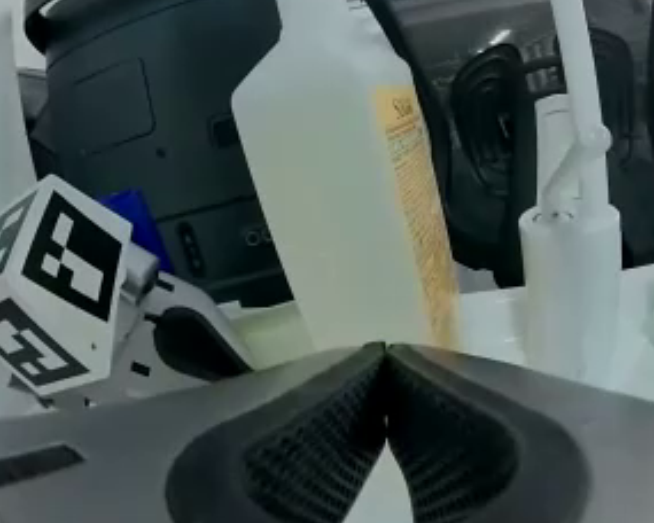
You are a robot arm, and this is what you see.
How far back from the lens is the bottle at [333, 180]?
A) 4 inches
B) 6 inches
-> B
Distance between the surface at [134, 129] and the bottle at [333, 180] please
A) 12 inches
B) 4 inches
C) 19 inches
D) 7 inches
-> C
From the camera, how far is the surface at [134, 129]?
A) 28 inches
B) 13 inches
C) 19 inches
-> C
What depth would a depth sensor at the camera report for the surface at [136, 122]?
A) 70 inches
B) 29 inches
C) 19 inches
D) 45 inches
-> C
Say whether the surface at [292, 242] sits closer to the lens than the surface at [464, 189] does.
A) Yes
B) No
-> A
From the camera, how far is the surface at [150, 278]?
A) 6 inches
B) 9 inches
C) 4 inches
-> B
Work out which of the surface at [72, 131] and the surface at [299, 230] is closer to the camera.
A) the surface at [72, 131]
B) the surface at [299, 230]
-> B
